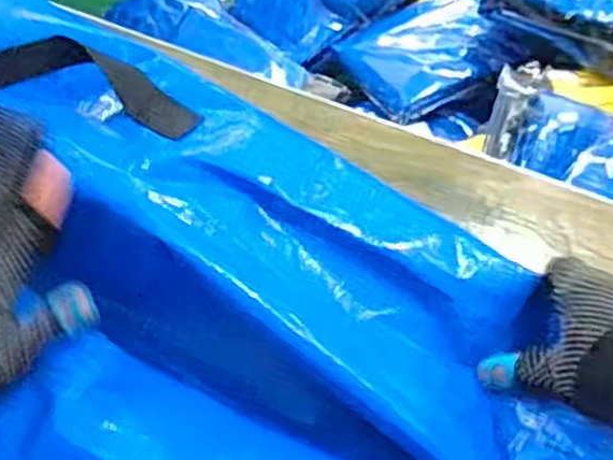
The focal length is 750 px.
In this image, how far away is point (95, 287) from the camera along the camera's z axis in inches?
15.71

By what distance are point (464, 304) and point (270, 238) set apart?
0.120 m

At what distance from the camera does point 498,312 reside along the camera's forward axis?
1.512 ft

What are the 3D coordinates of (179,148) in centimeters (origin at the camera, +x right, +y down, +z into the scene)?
(-8.5, -5.2, 48.9)

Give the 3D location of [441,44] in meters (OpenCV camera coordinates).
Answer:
(0.173, -0.247, 1.094)

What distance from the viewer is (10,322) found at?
0.387 m

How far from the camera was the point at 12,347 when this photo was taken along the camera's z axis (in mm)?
385

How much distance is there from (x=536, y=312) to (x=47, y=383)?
28.4cm

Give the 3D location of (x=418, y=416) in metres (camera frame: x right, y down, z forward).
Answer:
(0.057, 0.100, 0.407)

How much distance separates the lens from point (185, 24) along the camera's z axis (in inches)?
44.80

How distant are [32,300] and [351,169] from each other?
0.727 feet

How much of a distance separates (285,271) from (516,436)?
0.155 metres

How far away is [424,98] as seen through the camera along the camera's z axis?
3.513ft

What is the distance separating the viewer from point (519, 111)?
831 mm

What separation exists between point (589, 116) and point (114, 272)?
544mm

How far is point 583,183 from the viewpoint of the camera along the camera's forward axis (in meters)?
0.716

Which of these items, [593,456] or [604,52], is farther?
[604,52]

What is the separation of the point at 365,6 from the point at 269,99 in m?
0.660

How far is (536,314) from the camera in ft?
1.521
